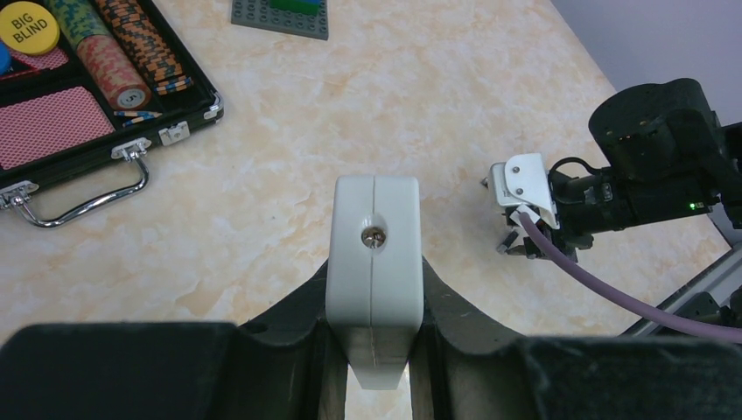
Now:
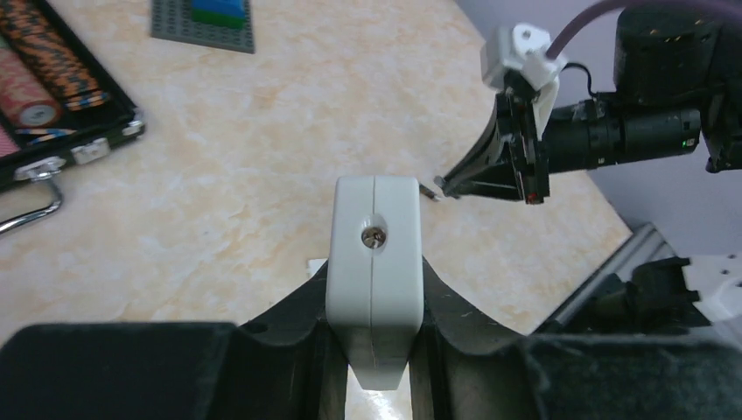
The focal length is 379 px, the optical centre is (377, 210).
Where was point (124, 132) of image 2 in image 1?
[205, 116]
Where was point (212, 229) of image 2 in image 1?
[279, 215]
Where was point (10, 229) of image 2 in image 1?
[104, 204]
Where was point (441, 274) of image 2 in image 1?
[506, 277]
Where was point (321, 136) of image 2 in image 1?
[389, 126]
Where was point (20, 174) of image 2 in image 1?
[115, 153]
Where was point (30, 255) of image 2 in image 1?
[119, 229]
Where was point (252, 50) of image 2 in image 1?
[325, 36]
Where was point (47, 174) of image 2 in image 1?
[136, 154]
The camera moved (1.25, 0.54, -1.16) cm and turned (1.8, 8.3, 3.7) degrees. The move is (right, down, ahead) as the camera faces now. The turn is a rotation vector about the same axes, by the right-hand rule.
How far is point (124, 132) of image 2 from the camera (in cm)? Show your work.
In image 1: (205, 116)
Lens distortion: small
Without the rotation = (205, 116) rotated by (-1.8, -8.3, -3.7) degrees = (129, 135)
Parallax in x = 129 - 124 = 5 px, too small to triangulate
Depth: about 37.6 cm
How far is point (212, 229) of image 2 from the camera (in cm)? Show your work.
In image 1: (279, 215)
Lens distortion: small
Without the rotation = (279, 215) rotated by (-1.8, -8.3, -3.7) degrees = (219, 236)
Parallax in x = 219 - 212 = 7 px, too small to triangulate
Depth: about 40.1 cm
